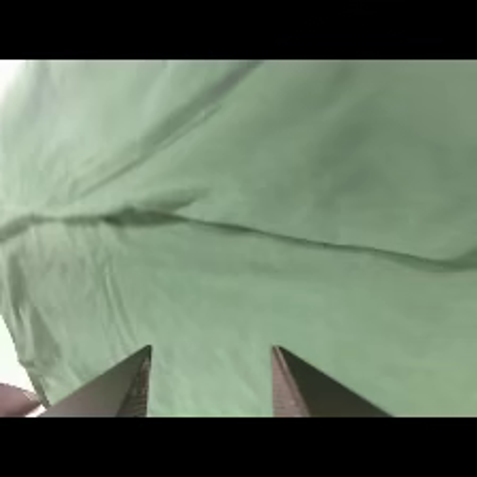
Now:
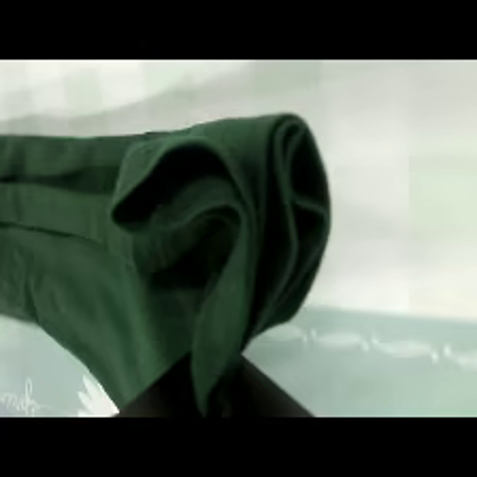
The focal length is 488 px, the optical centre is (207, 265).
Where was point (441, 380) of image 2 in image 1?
out of view
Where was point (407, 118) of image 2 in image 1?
out of view
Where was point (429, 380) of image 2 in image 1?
out of view
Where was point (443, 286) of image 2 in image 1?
out of view
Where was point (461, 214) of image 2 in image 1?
out of view
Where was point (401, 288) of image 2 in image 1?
out of view
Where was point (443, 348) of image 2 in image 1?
out of view
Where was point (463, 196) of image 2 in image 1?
out of view
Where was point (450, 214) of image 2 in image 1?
out of view
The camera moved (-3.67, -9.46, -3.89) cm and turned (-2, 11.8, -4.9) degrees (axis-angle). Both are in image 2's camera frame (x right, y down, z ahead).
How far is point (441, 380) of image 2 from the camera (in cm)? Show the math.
Same point in image 1: out of view, so can't triangulate
Estimated depth ≈ 25.2 cm
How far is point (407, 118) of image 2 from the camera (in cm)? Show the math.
Same point in image 1: out of view, so can't triangulate
Estimated depth ≈ 22.3 cm
